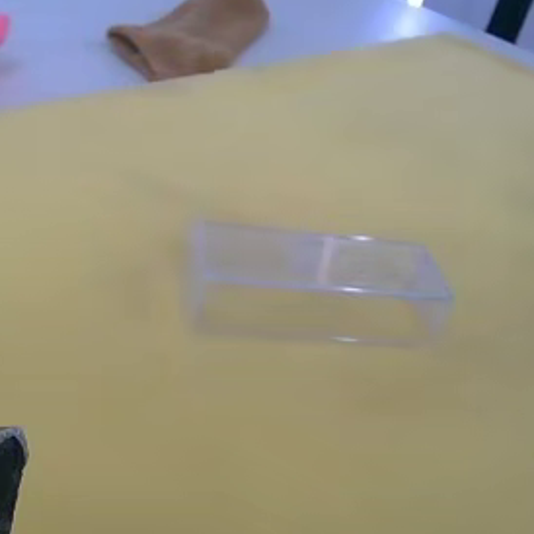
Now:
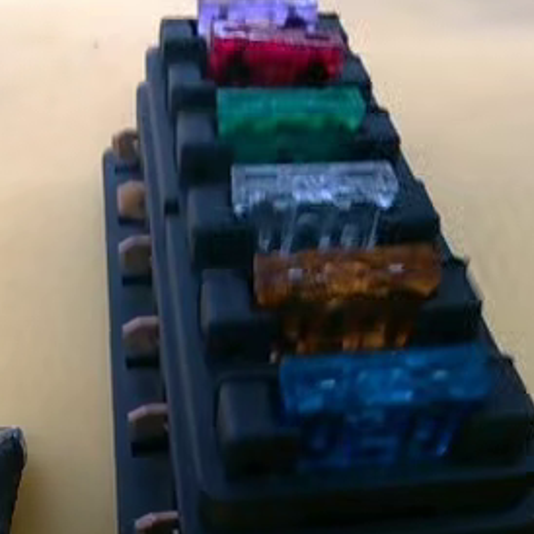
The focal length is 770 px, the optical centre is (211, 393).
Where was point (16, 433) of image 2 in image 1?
on the gripper
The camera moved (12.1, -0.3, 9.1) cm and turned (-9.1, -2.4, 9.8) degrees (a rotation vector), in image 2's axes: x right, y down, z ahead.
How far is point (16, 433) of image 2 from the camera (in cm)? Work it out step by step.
Same point in image 1: it moves with the camera, so can't triangulate
Depth by eye ≈ 10.3 cm
